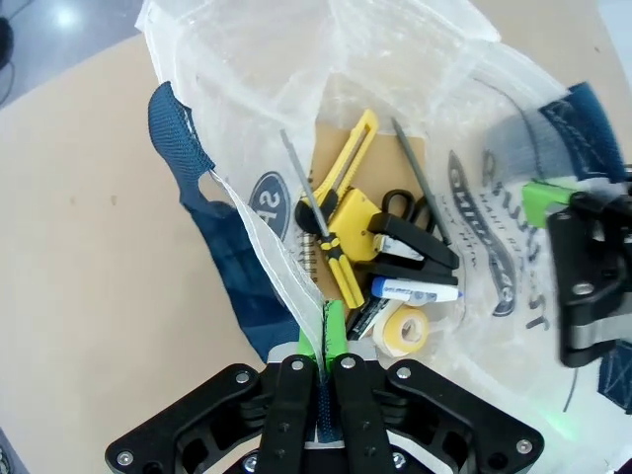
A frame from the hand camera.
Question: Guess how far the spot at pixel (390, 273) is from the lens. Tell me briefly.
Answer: It's about 30.2cm away.

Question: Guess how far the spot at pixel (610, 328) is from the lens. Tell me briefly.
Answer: It's about 8.1cm away.

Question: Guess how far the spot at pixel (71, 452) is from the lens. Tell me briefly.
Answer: It's about 35.8cm away.

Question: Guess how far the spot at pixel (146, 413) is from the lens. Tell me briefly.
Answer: It's about 36.8cm away.

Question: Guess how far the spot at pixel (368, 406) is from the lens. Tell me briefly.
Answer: It's about 8.7cm away.

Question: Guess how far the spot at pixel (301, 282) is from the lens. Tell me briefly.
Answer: It's about 14.3cm away.

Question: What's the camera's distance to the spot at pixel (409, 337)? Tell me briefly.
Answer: Roughly 33.8cm.

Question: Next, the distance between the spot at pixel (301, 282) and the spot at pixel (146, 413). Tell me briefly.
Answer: Best guess: 35.7cm.

